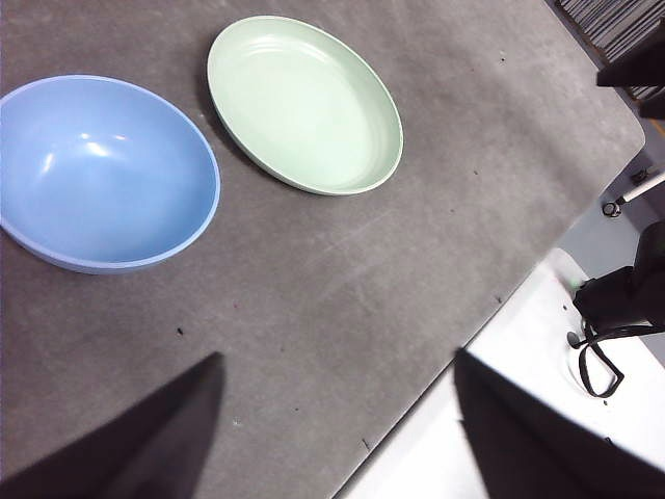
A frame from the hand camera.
> Does reaching the blue bowl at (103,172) mean moving the hand left or right?
(A) right (B) left
B
> depth of the blue bowl
(A) 0.637m (B) 0.334m
B
> For this frame, decide whether the end effector is aligned with the green plate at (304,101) to within 0.043m.
(A) Yes (B) No
B
> I'd like to know the vertical offset, gripper frame, from my fingers' line to the blue bowl. Answer in m.
0.006m up.
